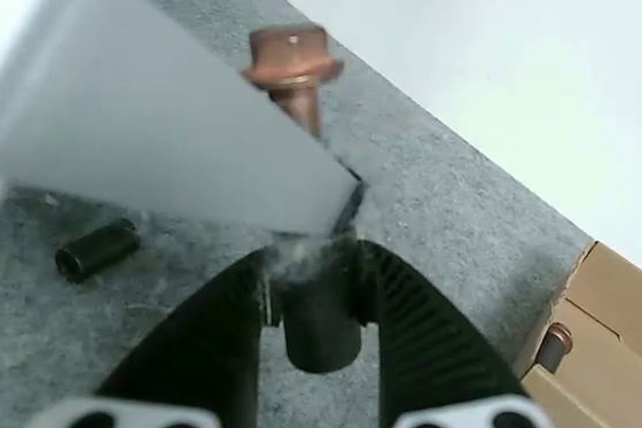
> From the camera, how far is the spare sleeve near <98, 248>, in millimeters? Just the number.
246
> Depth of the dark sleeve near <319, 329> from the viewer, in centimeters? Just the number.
11.2
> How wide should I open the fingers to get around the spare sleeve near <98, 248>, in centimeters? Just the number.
1.9
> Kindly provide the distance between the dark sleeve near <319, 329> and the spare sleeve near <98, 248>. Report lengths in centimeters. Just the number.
17.6
